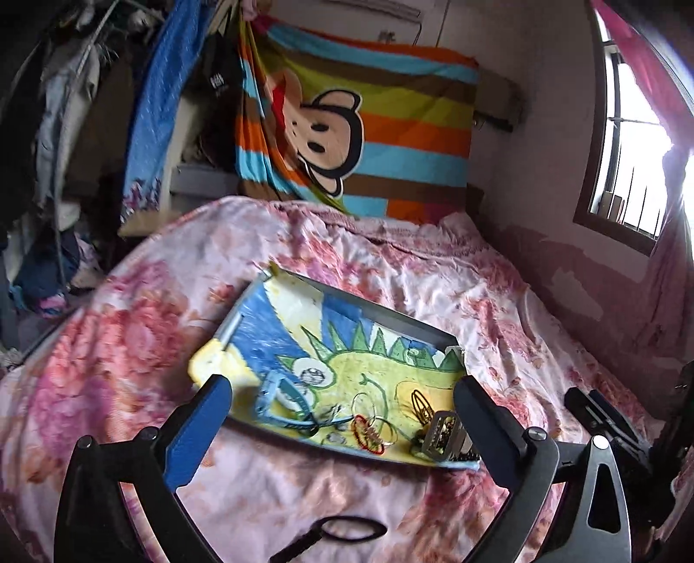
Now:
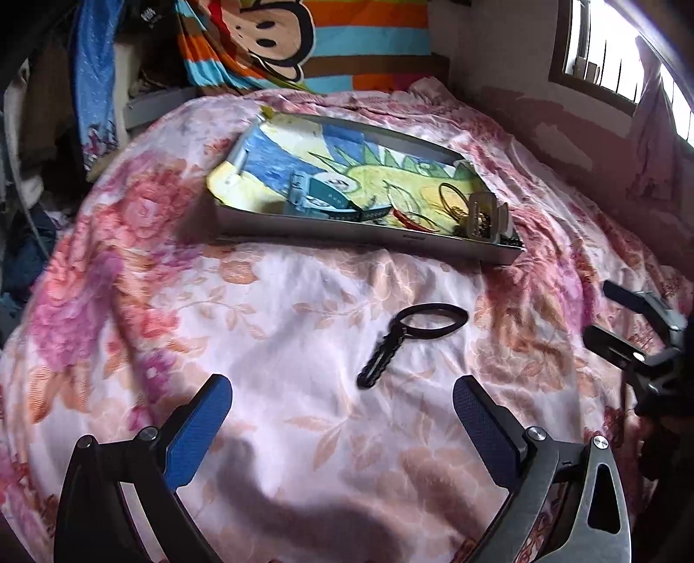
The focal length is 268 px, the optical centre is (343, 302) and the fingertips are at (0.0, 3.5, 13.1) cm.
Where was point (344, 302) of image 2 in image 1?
[276, 506]
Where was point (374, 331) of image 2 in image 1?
[296, 528]
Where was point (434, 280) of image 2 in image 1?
[368, 495]
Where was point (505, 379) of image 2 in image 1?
out of view
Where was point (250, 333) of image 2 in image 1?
[198, 506]
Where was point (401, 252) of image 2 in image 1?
[348, 462]
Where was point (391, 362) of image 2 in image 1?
[302, 554]
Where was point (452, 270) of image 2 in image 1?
[394, 481]
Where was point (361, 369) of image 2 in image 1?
[275, 554]
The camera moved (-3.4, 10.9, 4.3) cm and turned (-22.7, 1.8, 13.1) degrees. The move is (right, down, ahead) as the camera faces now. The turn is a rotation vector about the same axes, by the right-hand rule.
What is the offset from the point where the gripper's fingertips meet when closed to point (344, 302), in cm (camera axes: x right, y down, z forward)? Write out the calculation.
Same point in image 1: (276, 506)
Lens distortion: too large to triangulate
Depth by eye ≈ 20.3 cm
Right of the camera = (x - centre x) · depth / focal length = (344 - 343) · 20.3 / 268 = 0.1 cm
Down from the camera = (y - centre y) · depth / focal length = (302 - 302) · 20.3 / 268 = 0.0 cm
From the fingertips = (right, down, depth) - fingertips = (0.1, 0.0, 20.3) - (0.0, 3.5, 13.1) = (0.1, -3.5, 7.2) cm
Is that point where the fingertips would close? no
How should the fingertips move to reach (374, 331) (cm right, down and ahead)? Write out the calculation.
Same point in image 1: (296, 528)
Lens distortion: too large to triangulate
Depth by eye ≈ 19.5 cm
Right of the camera = (x - centre x) · depth / focal length = (374 - 343) · 19.5 / 268 = 2.3 cm
Down from the camera = (y - centre y) · depth / focal length = (331 - 302) · 19.5 / 268 = 2.1 cm
From the fingertips = (right, down, depth) - fingertips = (2.3, 2.1, 19.5) - (0.0, 3.5, 13.1) = (2.3, -1.4, 6.4) cm
Is that point where the fingertips would close? no
